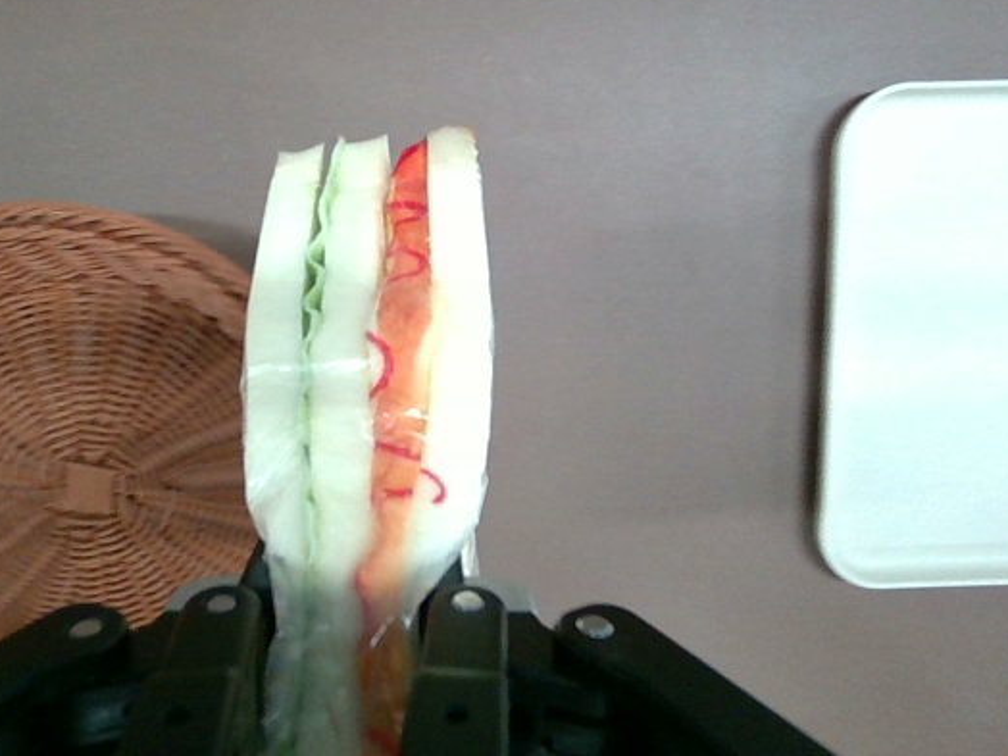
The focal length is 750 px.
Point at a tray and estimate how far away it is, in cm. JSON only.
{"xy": [937, 333], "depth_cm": 39.1}
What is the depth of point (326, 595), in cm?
11.6
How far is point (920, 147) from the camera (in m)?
0.38
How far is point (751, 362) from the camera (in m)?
0.39
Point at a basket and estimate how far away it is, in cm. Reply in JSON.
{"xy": [35, 449], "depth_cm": 37.9}
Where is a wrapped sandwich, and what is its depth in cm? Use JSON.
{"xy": [370, 431], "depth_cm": 12.4}
